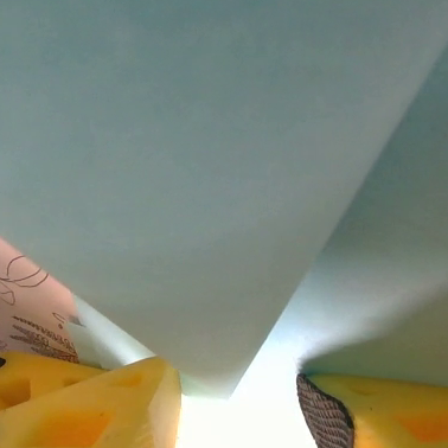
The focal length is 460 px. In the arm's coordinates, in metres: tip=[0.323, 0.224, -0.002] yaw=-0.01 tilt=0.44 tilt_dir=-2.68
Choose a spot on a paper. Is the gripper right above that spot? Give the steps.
Paper: pixel (225, 139)
Where the gripper would land: (258, 373)
Offset right in the image ≈ -0.004 m
Offset up in the image ≈ 0.053 m
Image right, in the arm's axes = (cos(yaw), sin(yaw)) = (cos(-0.01), sin(-0.01)) = (1.000, -0.010)
Image up, in the arm's axes = (-sin(yaw), cos(yaw)) = (0.010, 1.000)
Move = offset right × image right + offset up × image up = -0.004 × (1.000, -0.010) + 0.053 × (0.010, 1.000) = (-0.003, 0.053) m
Goal = tip + move = (0.323, 0.224) + (-0.003, 0.053) = (0.320, 0.277) m
Distance to move = √((-0.003)² + 0.053²) = 0.053 m
Lined up (within 0.02 m)? 0.053 ≥ 0.02, so no
